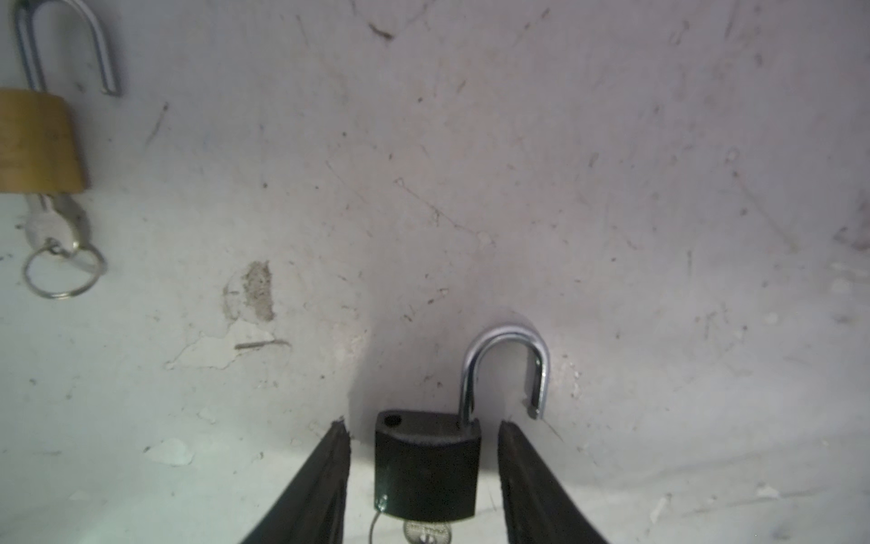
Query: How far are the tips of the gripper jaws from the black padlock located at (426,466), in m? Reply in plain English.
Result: From the fingertips, the distance to the black padlock located at (426,466) comes to 0.006 m.
